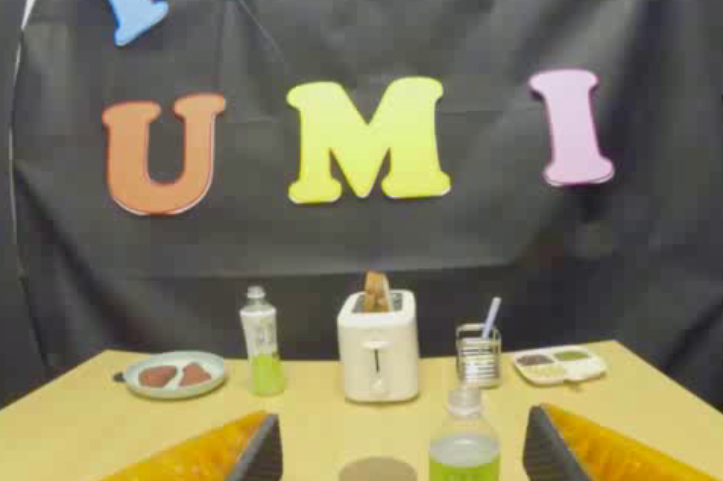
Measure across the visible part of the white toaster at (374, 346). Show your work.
Real size ≈ 12.0 cm
Edge pixels: (339, 348), (417, 344)
Size in pixels = √((417 − 339)² + (348 − 344)²) = 78 px
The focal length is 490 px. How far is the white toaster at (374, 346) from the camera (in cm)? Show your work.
Depth = focal length × real size / size in pixels = 490 × 12.0 / 78 = 75.4 cm
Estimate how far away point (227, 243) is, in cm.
100.2
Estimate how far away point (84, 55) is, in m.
0.983
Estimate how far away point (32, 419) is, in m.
0.535
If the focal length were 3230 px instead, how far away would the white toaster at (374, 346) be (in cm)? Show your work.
Depth = focal length × real size / size in pixels = 3230 × 12.0 / 78 = 496.9 cm
